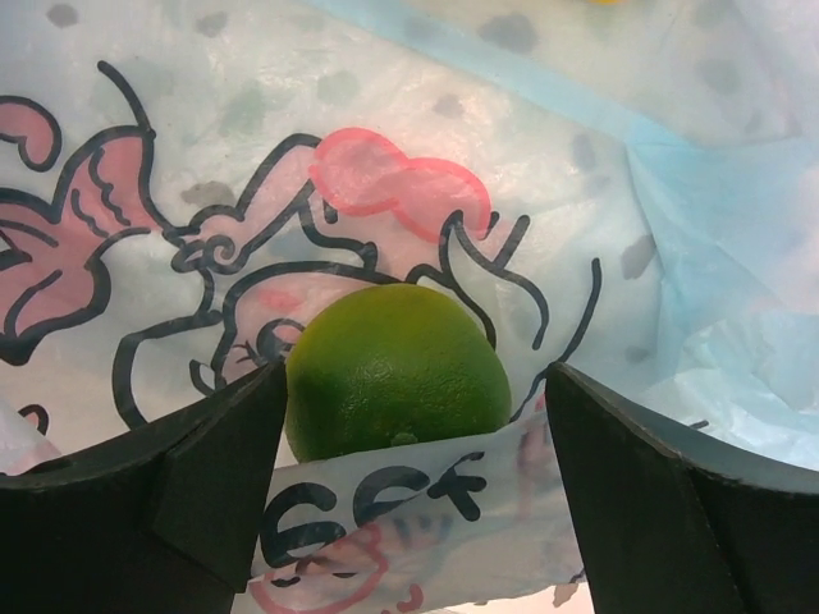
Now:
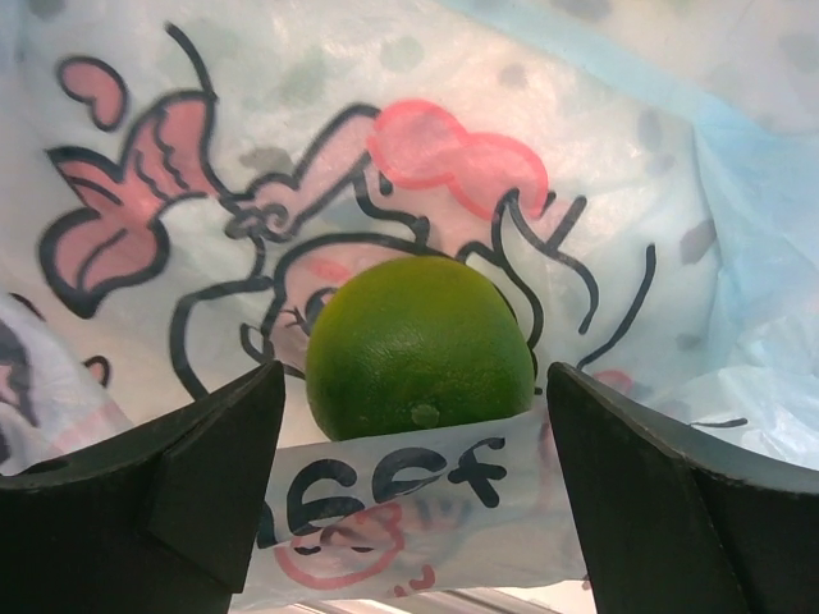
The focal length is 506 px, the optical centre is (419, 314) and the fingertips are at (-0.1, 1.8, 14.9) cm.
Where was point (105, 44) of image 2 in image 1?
[35, 83]
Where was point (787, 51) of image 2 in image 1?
[704, 76]
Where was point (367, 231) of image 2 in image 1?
[315, 259]
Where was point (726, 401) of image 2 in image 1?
[685, 404]
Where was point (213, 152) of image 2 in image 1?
[153, 187]
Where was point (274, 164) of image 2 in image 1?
[217, 196]
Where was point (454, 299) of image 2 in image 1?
[422, 324]
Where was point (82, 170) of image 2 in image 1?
[11, 212]
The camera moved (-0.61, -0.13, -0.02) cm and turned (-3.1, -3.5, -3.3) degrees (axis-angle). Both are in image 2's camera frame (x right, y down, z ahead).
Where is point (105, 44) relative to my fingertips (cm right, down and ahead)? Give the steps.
Match in image 1: (35, 83)
Lens distortion: small
With the camera's turn undone = (35, 83) rotated by (3.1, 3.5, 3.3) degrees = (86, 39)
Disparity in x = 86 - 105 = -19 px
Pixels from centre = 86 - 419 = -333 px
Depth = (focal length · move right - pixels from centre · move ahead) / disparity = (506 · (-0.61) - (-333) · (-0.02)) / (-19) = (-308.66 - 6.66) / (-19) = -315.32 / (-19) = 16.6 cm
Right of the camera ≈ -10.5 cm
Down from the camera ≈ -9.0 cm
Offset = (right, down, depth) - fingertips = (-10.5, -9.0, 16.6) - (-0.1, 1.8, 14.9) = (-10.4, -10.8, 1.7) cm
Between the fingers? no
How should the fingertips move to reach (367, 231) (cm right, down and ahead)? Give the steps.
Match in image 1: (315, 259)
Lens distortion: small
With the camera's turn undone = (315, 259) rotated by (3.1, 3.5, 3.3) degrees = (350, 227)
Disparity in x = 350 - 367 = -17 px
Pixels from centre = 350 - 419 = -69 px
Depth = (focal length · move right - pixels from centre · move ahead) / disparity = (506 · (-0.61) - (-69) · (-0.02)) / (-17) = (-308.66 - 1.38) / (-17) = -310.04 / (-17) = 18.2 cm
Right of the camera = (x - centre x) · depth / focal length = (367 - 419) · 18.2 / 506 = -1.9 cm
Down from the camera = (y - centre y) · depth / focal length = (231 - 314) · 18.2 / 506 = -3.0 cm
Offset = (right, down, depth) - fingertips = (-1.9, -3.0, 18.2) - (-0.1, 1.8, 14.9) = (-1.8, -4.8, 3.3) cm
Between the fingers? no
